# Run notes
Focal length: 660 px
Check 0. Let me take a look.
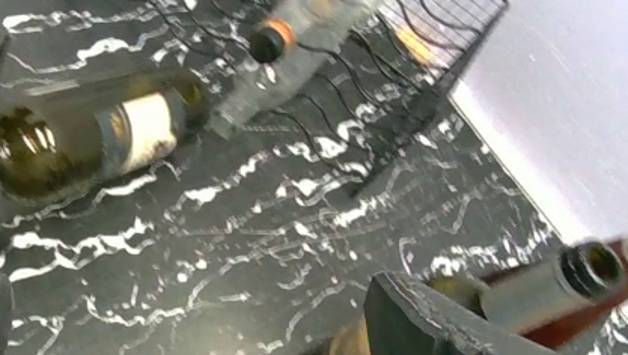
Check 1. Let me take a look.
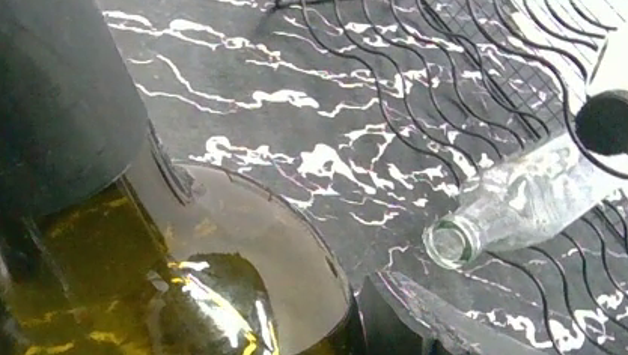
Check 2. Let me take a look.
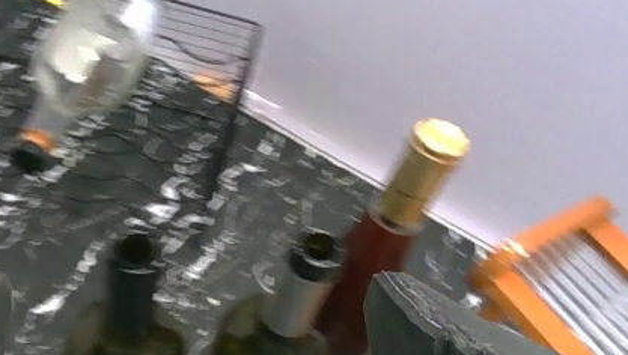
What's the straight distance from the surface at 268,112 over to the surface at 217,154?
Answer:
About 112 mm.
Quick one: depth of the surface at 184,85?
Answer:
Maybe 823 mm.
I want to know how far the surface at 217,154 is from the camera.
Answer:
Roughly 745 mm from the viewpoint.
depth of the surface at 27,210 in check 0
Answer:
It's 503 mm away.
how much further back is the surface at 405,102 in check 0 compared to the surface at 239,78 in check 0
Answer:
160 mm.
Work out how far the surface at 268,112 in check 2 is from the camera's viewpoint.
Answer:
I'd say 827 mm.
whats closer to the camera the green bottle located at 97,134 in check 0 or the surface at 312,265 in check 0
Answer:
The green bottle located at 97,134 in check 0 is nearer.
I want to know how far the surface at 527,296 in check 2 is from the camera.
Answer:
The camera is 347 mm from the surface at 527,296 in check 2.
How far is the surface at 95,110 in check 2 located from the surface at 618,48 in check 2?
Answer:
Somewhere around 476 mm.
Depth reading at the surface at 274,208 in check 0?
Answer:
616 mm, roughly.
